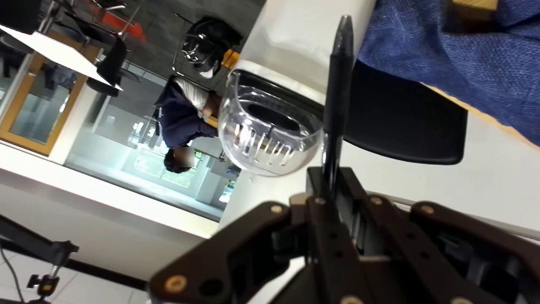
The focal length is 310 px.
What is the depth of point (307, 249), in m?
0.117
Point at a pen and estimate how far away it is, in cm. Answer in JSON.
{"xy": [341, 80], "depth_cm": 14.1}
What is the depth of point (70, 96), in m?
5.029
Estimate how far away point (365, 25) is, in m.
0.384
